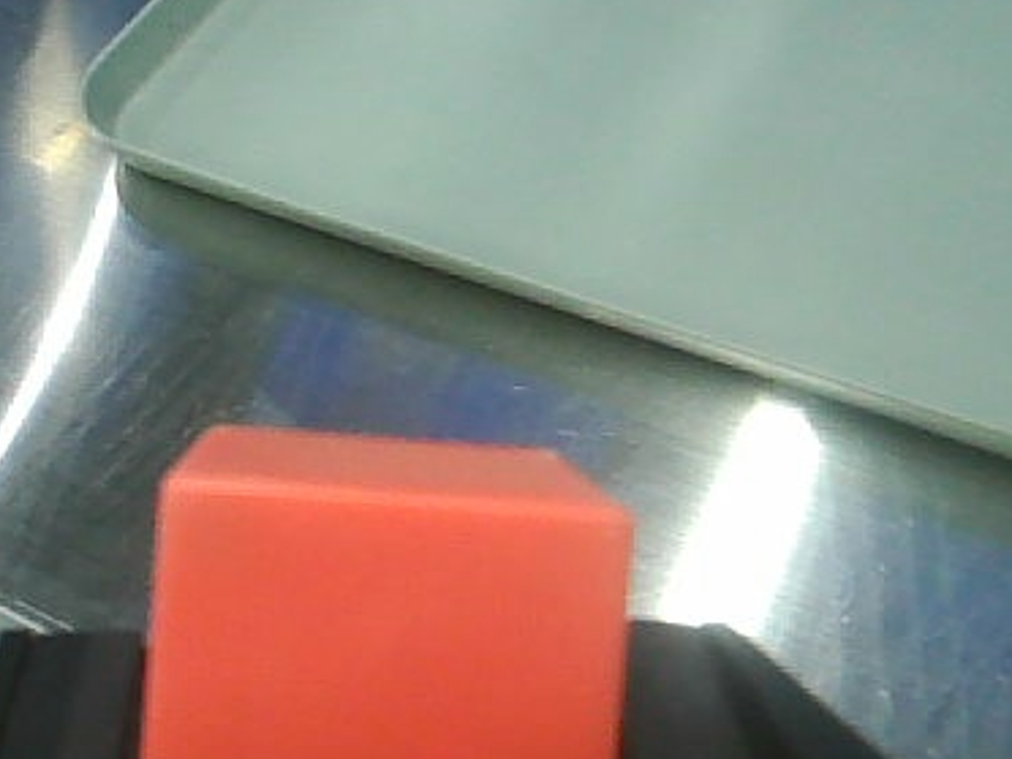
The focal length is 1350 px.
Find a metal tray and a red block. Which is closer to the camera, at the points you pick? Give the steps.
Metal tray: at (847, 112), depth ~ 39.5 cm
Red block: at (390, 627), depth ~ 9.3 cm
Compare the depths: 9.3 < 39.5
Closer to the camera: red block
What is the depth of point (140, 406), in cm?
37.0
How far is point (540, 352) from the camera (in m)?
0.361
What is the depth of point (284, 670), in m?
0.093
